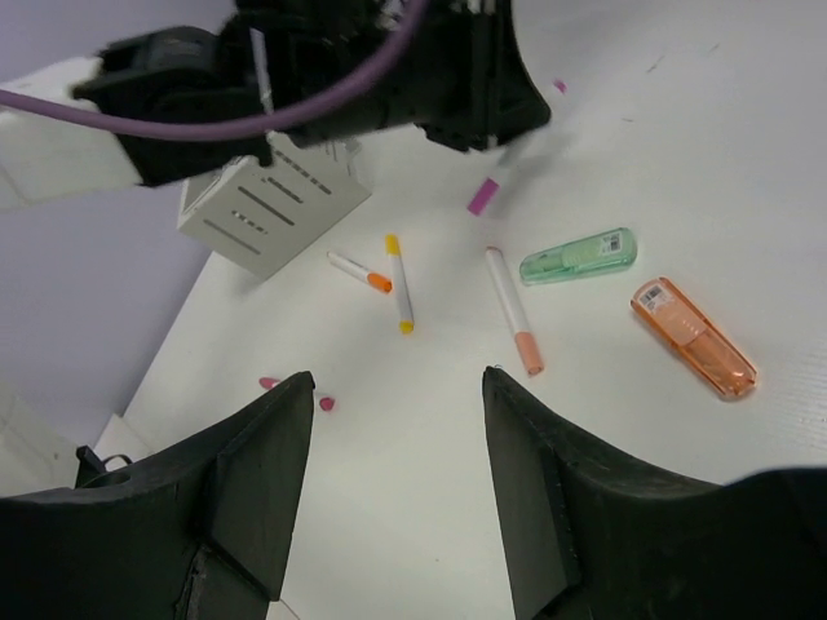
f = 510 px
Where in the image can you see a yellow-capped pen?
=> <398, 283>
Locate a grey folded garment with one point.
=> not in the image
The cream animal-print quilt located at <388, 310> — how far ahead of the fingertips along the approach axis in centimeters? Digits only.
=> not in frame
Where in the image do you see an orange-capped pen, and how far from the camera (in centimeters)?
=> <358, 271>, 53cm
